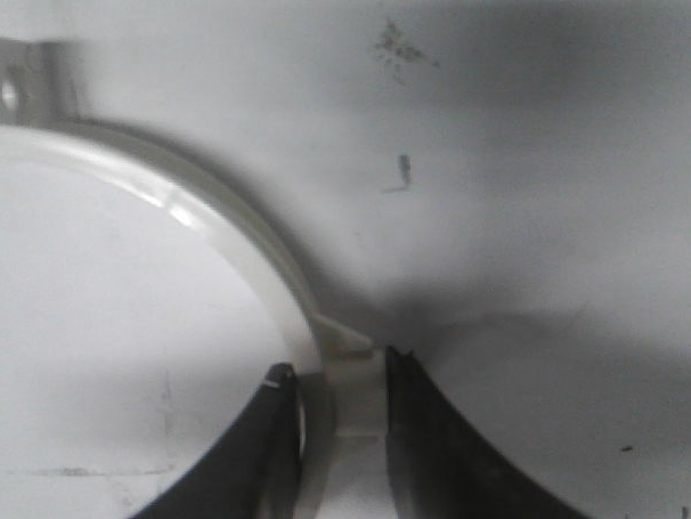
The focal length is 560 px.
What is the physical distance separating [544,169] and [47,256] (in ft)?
0.373

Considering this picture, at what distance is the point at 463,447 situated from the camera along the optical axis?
0.264 ft

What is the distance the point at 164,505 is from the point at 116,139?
0.254 feet

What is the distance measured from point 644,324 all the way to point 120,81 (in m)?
0.130

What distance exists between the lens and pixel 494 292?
132 mm

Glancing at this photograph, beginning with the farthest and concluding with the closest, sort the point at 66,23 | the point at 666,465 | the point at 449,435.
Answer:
1. the point at 666,465
2. the point at 66,23
3. the point at 449,435

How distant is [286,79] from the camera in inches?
4.69

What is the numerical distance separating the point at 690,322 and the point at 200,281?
11.4 centimetres

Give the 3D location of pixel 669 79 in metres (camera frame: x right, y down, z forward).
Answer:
(0.068, -0.038, 0.120)

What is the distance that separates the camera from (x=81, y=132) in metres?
0.114

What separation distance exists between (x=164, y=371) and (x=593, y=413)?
10.5 centimetres

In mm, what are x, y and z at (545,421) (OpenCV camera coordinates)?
(49, 40, 140)

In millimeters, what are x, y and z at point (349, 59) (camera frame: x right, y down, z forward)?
(1, -42, 118)

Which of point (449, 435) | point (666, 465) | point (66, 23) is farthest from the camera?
point (666, 465)

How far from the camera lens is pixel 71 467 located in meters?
0.142

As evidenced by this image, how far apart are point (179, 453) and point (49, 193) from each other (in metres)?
0.070

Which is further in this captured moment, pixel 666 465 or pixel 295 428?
pixel 666 465

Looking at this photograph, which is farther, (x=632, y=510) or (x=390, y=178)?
(x=632, y=510)

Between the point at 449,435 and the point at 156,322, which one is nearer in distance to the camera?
the point at 449,435

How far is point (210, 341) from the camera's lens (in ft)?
0.436

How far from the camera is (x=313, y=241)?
0.128 meters

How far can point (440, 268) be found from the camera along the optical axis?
130 mm

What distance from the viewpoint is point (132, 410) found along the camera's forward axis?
139 millimetres
